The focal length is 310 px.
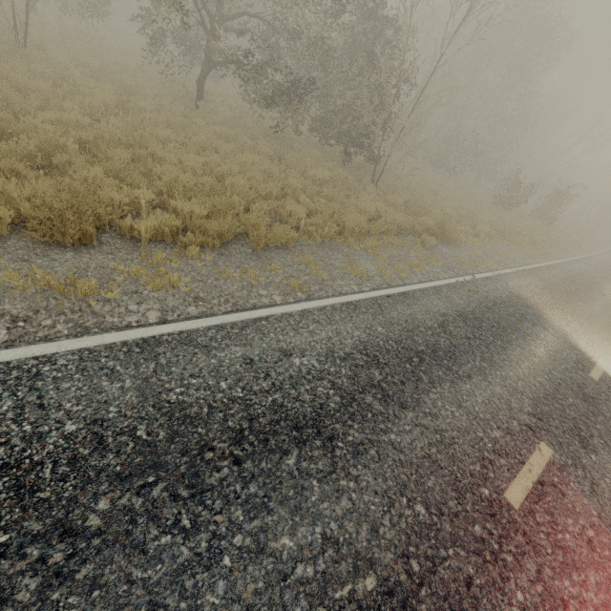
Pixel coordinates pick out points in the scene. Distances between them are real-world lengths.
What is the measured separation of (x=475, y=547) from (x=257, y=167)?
35.0 feet

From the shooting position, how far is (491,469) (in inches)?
145

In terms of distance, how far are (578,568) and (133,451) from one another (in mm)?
4488

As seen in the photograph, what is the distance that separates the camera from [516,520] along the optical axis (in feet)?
10.7

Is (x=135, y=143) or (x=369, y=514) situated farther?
(x=135, y=143)

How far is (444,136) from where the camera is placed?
30000 mm

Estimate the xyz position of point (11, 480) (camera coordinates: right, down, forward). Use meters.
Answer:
(-2.11, 1.26, 2.20)

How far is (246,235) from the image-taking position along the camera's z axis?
6.79m

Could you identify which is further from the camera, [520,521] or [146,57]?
[146,57]

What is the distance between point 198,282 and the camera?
16.3 feet

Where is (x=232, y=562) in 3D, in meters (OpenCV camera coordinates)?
(-0.53, 1.88, 2.23)

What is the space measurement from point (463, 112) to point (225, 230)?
106 ft

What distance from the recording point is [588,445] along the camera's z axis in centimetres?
469

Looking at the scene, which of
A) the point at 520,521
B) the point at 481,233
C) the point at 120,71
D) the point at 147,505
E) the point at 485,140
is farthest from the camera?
the point at 485,140

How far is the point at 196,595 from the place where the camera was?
2.04 metres

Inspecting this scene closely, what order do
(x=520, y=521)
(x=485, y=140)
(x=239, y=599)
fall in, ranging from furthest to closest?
(x=485, y=140) → (x=520, y=521) → (x=239, y=599)

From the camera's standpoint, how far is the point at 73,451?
2.46m

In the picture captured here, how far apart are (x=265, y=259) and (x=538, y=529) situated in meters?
5.58

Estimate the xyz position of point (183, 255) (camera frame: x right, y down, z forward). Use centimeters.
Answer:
(-215, -89, 540)

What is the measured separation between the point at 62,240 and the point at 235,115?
1462cm

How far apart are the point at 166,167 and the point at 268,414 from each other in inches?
262

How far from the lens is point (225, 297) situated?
4.88m

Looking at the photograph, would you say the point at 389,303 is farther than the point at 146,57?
No
